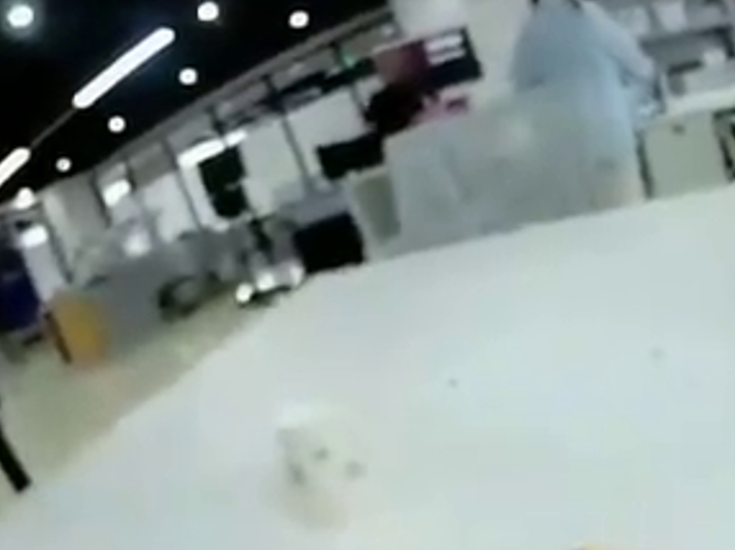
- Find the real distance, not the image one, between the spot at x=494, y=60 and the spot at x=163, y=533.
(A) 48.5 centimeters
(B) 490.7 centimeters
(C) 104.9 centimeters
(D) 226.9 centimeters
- (B) 490.7 centimeters
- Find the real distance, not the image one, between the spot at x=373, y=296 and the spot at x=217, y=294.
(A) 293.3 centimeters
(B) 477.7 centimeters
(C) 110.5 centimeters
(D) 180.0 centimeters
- (B) 477.7 centimeters
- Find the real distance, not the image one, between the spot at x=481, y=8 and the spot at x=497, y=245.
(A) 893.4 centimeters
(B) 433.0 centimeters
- (B) 433.0 centimeters
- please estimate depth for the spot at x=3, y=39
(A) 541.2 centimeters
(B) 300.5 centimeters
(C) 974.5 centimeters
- (B) 300.5 centimeters
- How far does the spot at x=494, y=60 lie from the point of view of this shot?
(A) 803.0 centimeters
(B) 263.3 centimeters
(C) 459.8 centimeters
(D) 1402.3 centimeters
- (C) 459.8 centimeters
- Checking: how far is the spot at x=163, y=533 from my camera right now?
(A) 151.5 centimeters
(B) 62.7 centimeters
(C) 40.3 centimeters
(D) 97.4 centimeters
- (C) 40.3 centimeters
